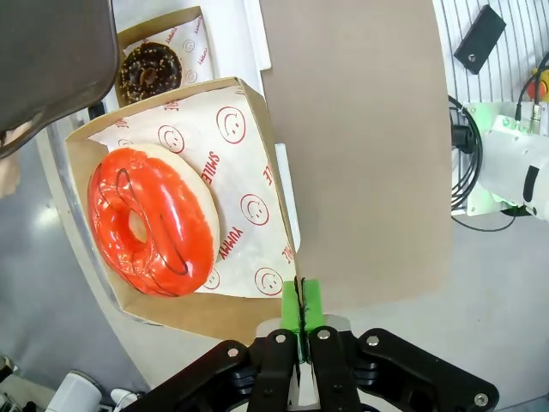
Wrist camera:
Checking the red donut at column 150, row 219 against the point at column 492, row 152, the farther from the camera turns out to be the point at column 492, row 152.
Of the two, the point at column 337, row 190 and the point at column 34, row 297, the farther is the point at column 34, row 297.
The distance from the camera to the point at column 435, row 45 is 35.2 centimeters.
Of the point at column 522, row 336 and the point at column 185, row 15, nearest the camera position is the point at column 185, row 15.
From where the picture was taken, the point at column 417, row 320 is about 137.8 centimeters away.
